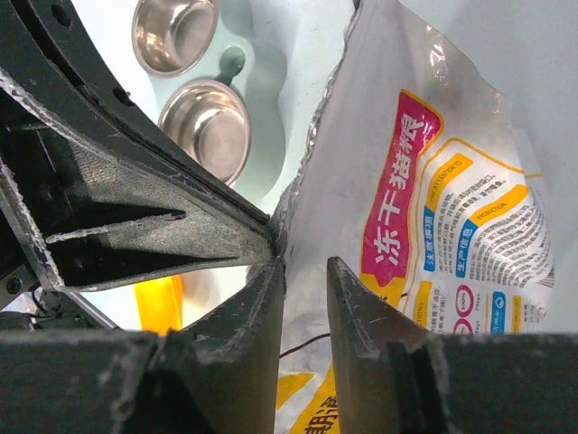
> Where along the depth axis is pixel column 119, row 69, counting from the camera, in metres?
0.58 m.
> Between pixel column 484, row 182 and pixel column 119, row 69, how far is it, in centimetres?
55 cm.
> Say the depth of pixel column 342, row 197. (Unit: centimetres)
16 cm.
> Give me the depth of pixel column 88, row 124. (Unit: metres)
0.13 m.
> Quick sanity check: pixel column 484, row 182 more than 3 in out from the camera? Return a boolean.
True
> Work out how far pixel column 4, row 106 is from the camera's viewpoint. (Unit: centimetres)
12 cm.
